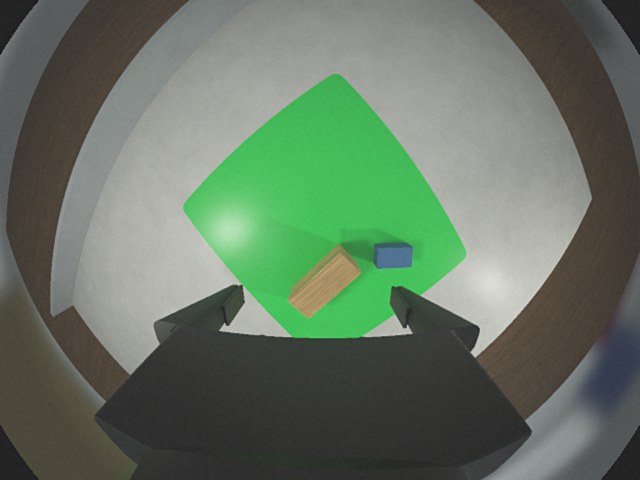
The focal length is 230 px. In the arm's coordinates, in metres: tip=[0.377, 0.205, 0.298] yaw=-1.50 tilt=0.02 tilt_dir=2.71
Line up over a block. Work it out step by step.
Block: at (323, 281)
Where the gripper would land: (322, 226)
Gap right in the image ~ 0.003 m
Gap up in the image ~ -0.075 m
Image right, in the arm's axes = (cos(yaw), sin(yaw)) = (cos(-1.50), sin(-1.50)) = (0.071, -0.997)
Image up, in the arm's axes = (-sin(yaw), cos(yaw)) = (0.997, 0.071)
Move = gap right * image right + gap up * image up = 0.003 * (0.071, -0.997) + (-0.075) * (0.997, 0.071) = (-0.075, -0.008) m
Target = tip + move = (0.377, 0.205) + (-0.075, -0.008) = (0.302, 0.197) m
Length of the move = sqrt((-0.075)**2 + (-0.008)**2) = 0.075 m
Already lined up (within 0.02 m)? 0.075 >= 0.02, so no
